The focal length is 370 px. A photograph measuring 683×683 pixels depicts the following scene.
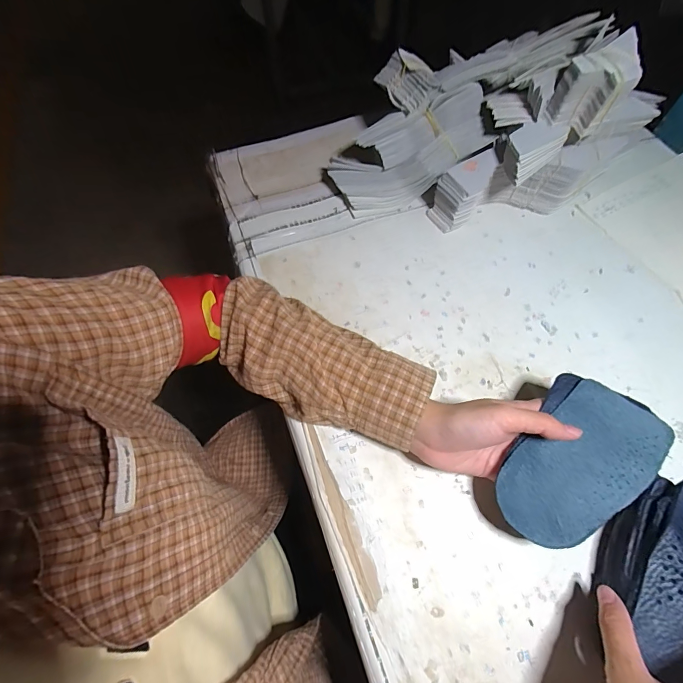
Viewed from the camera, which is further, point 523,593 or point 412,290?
point 412,290

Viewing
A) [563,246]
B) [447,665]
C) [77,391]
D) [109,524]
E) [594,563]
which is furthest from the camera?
[563,246]

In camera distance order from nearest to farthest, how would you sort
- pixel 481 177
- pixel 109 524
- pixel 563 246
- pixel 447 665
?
pixel 109 524 → pixel 447 665 → pixel 481 177 → pixel 563 246

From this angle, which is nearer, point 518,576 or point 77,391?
point 77,391

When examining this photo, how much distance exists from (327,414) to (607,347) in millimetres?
300

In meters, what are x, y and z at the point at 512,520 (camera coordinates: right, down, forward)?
(0.126, 0.132, 0.272)

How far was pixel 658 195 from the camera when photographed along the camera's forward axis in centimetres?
47.1

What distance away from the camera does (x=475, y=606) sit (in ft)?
0.927

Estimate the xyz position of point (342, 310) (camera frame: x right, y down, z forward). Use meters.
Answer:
(0.001, -0.034, 0.400)

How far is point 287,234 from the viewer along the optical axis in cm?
44.4

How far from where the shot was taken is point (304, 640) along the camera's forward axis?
0.315 m

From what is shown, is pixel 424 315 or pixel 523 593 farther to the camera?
pixel 424 315

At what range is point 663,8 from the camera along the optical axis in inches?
17.89

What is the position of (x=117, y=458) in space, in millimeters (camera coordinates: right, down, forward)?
(-114, 59, 188)

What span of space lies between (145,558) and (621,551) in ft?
1.078

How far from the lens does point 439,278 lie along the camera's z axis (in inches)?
16.50

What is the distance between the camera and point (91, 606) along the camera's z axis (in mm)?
170

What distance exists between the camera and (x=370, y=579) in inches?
11.49

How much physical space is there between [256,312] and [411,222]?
240 mm

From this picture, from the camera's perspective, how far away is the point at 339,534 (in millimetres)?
305

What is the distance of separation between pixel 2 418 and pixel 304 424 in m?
0.219

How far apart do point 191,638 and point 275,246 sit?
0.364 metres

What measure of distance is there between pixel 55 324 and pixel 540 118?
47.1 cm
